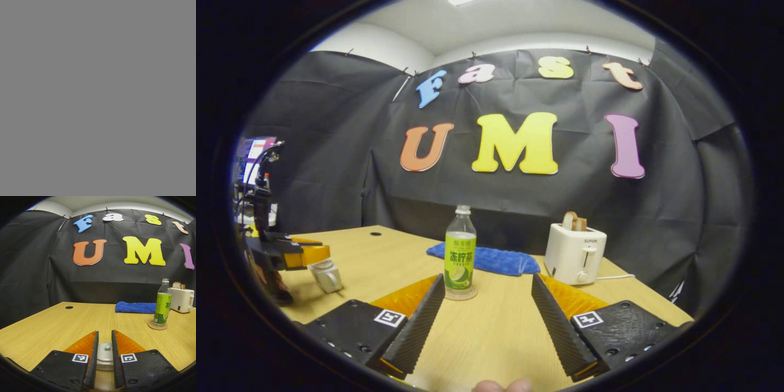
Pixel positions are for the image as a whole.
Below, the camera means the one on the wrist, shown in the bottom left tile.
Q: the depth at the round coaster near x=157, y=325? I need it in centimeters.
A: 25.2 cm
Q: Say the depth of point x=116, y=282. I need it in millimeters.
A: 610 mm
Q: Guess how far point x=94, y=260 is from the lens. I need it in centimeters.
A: 65.6 cm
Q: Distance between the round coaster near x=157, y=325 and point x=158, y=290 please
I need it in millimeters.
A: 153 mm
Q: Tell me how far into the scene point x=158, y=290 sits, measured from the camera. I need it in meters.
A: 0.263 m
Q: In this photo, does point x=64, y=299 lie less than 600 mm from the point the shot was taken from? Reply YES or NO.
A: NO
